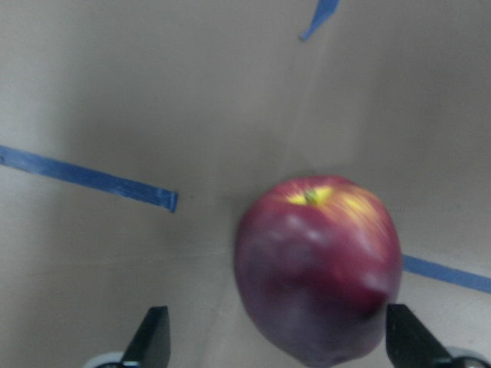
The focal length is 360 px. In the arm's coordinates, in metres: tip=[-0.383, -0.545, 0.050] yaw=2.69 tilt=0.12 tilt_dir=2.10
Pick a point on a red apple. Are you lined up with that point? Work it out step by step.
Red apple: at (317, 261)
Where the gripper would land: (261, 268)
Offset right in the picture ~ 0.023 m
Offset up in the picture ~ 0.019 m
Picture right, in the arm's axes = (cos(yaw), sin(yaw)) = (cos(2.69), sin(2.69)) = (-0.900, 0.436)
Picture up, in the arm's axes = (-sin(yaw), cos(yaw)) = (-0.436, -0.900)
Move = offset right * picture right + offset up * picture up = 0.023 * (-0.900, 0.436) + 0.019 * (-0.436, -0.900) = (-0.029, -0.007) m
New position = tip + move = (-0.383, -0.545) + (-0.029, -0.007) = (-0.412, -0.552) m
Distance to move = sqrt((-0.029)**2 + (-0.007)**2) = 0.030 m
Lined up (within 0.02 m)? 0.030 >= 0.02, so no
